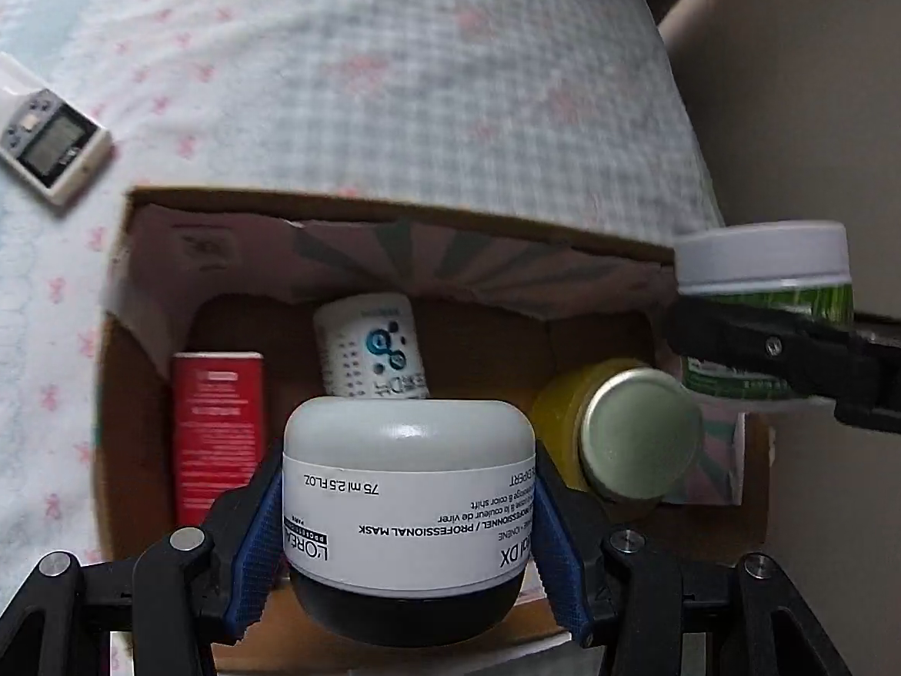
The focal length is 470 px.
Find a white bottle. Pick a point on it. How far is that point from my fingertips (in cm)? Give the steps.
Where the fingertips would meet: pixel (404, 466), depth: about 13.1 cm
White bottle: pixel (369, 346), depth: about 22.2 cm
Ahead = object depth - fingertip depth = 22.2 - 13.1 = 9.1 cm
Right of the fingertips: about -1.7 cm
Down from the fingertips: about -3.3 cm
Total distance = sqrt(ahead^2 + right^2 + down^2) = sqrt(9.1^2 + (-1.7)^2 + (-3.3)^2) = 9.8 cm
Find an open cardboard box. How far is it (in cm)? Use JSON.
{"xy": [116, 413], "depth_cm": 14.4}
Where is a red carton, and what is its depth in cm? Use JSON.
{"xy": [218, 428], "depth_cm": 19.8}
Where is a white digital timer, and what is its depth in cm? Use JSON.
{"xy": [38, 131], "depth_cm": 22.7}
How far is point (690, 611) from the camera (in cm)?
6.3
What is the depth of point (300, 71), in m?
0.299
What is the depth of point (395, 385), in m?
0.222
